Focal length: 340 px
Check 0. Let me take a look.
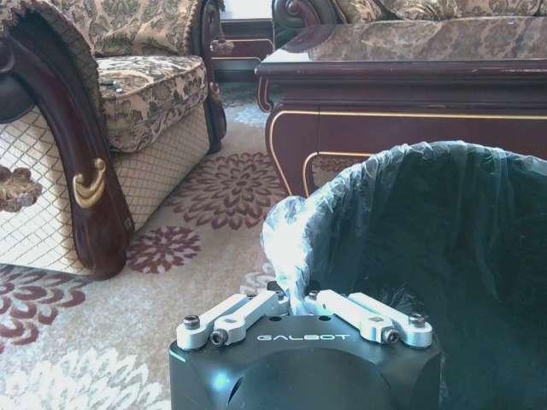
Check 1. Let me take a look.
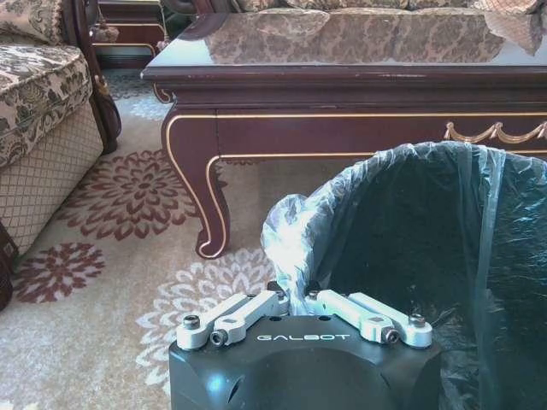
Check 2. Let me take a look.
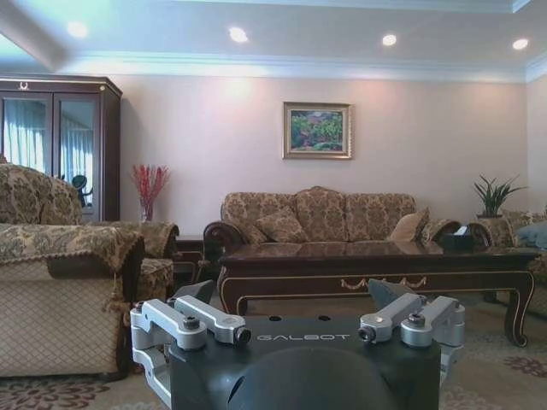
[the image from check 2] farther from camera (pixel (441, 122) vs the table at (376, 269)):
Pixel (441, 122).
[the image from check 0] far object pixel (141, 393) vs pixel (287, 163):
Pixel (287, 163).
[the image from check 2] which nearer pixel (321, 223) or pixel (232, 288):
Pixel (232, 288).
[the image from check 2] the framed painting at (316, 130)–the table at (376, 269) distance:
247 cm.
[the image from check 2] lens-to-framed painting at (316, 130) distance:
389 cm.
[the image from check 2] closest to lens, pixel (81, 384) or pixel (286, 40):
Pixel (81, 384).
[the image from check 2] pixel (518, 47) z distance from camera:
366 cm.
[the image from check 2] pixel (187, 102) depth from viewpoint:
379 cm.
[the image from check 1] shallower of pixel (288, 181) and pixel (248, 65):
Pixel (248, 65).
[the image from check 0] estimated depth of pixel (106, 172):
82 cm.
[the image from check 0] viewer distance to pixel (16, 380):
67 cm.
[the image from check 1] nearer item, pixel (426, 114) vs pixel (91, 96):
Pixel (426, 114).
